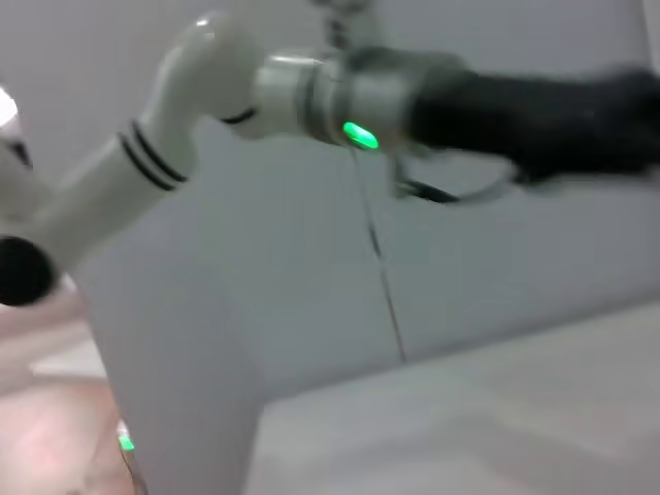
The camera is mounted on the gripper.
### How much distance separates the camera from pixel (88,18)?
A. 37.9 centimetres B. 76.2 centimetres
B. 76.2 centimetres

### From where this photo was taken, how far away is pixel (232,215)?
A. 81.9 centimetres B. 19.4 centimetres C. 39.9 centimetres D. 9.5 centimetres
A. 81.9 centimetres

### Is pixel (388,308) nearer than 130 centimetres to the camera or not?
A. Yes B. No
A. Yes

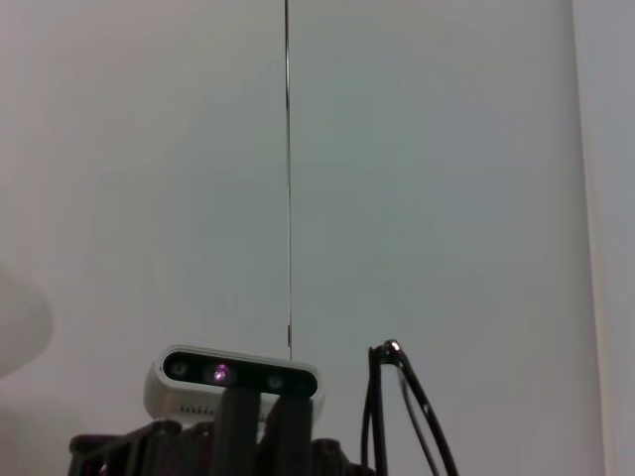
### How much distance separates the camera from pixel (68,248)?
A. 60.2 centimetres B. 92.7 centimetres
A. 60.2 centimetres

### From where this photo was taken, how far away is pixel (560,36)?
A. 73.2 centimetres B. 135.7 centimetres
A. 73.2 centimetres

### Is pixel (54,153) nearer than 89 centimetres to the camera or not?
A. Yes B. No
A. Yes

